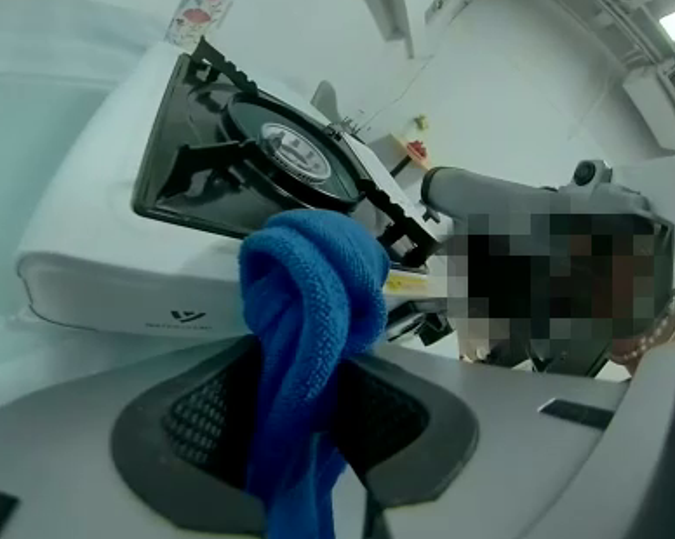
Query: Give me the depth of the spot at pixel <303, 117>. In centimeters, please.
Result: The camera sees the spot at pixel <303, 117> at a depth of 23.1 cm.
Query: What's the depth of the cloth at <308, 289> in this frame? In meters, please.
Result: From the lens, the cloth at <308, 289> is about 0.084 m away.
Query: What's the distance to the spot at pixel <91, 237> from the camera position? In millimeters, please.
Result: Relative to the camera, the spot at pixel <91, 237> sits at a depth of 60 mm.
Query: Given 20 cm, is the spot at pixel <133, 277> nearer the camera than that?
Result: yes
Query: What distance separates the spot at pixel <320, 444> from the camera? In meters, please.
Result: The spot at pixel <320, 444> sits 0.097 m from the camera.
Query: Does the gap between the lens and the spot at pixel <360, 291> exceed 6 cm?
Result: yes
